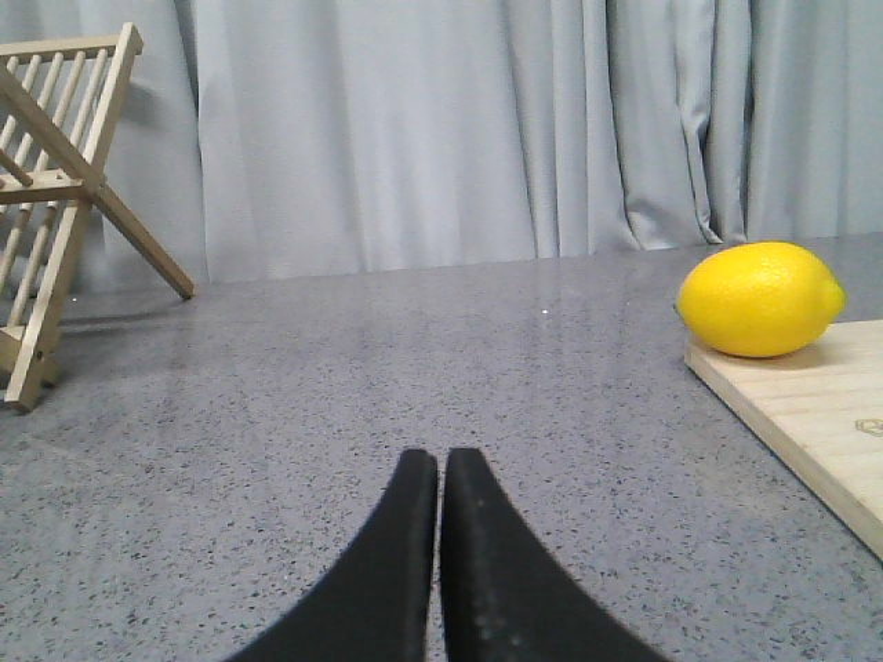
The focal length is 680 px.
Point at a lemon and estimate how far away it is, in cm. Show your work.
Location: (765, 297)
Edges: (734, 247), (786, 352)
Apparent size = √((786 − 734)² + (352 − 247)²) = 117 px
Physical size ≈ 6.6 cm
Distance = focal length × physical size ÷ apparent size = 680 × 6.6 ÷ 117 = 38.4 cm
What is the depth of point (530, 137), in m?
0.764
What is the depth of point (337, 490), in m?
0.339
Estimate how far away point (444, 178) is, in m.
0.760
